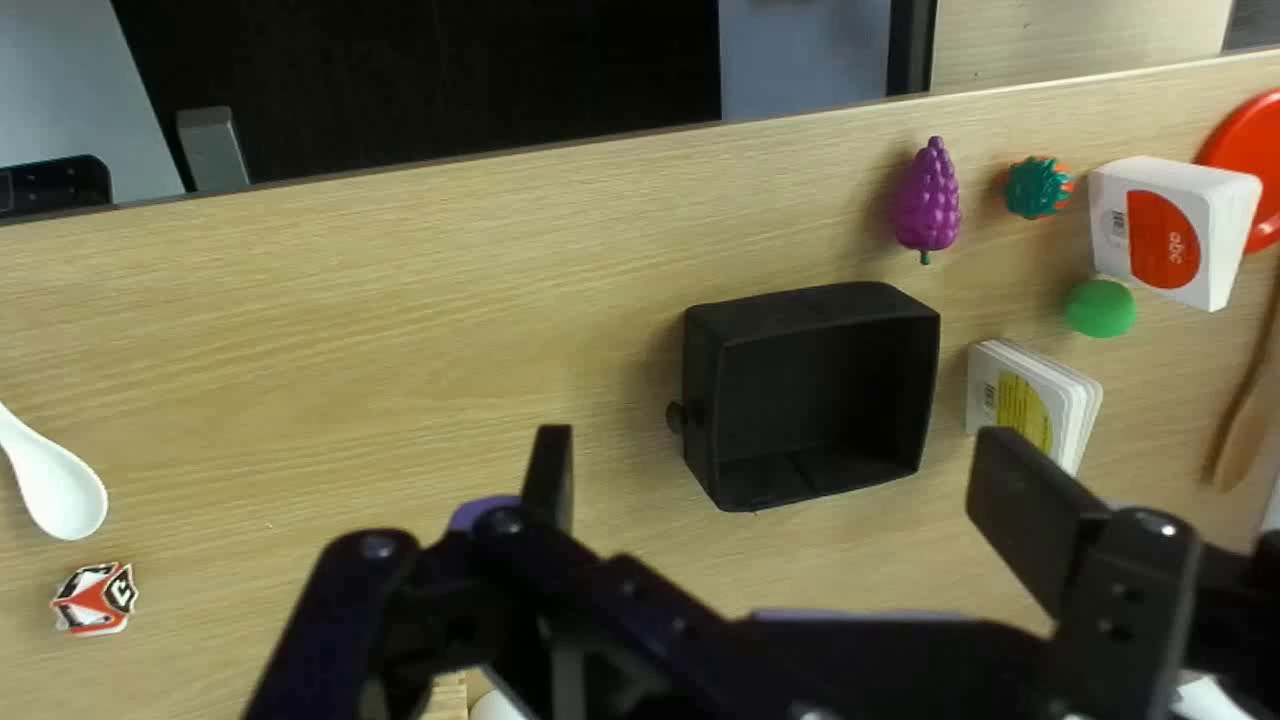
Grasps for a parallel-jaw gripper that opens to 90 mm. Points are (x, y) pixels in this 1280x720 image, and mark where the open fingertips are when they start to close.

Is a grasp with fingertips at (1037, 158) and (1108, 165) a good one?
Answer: No

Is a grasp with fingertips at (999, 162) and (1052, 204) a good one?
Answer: Yes

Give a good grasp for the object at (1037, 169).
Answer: [[1019, 222], [1032, 146]]

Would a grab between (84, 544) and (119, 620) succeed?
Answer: Yes

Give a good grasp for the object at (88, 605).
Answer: [[51, 589], [150, 576]]

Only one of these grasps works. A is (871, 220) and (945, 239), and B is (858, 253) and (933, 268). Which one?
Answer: A

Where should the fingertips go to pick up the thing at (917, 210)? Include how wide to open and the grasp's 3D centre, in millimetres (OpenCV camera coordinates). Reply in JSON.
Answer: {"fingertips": [[866, 214], [968, 190]], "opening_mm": 82, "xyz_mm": [199, -115, 523]}

